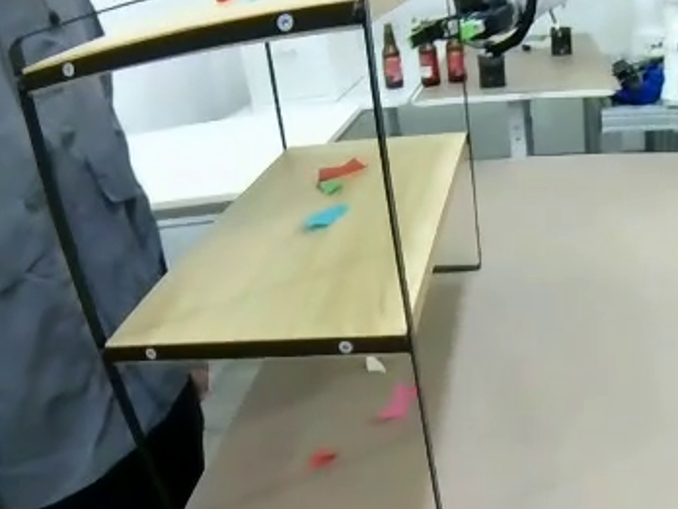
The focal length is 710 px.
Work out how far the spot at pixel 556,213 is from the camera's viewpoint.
90 cm
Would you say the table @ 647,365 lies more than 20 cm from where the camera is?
yes
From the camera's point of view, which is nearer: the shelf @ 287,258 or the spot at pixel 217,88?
the shelf @ 287,258
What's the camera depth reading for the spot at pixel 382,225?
53 cm
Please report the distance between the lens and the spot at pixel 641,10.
260 cm
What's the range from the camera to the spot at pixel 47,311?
60 cm
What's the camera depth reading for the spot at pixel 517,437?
53 cm
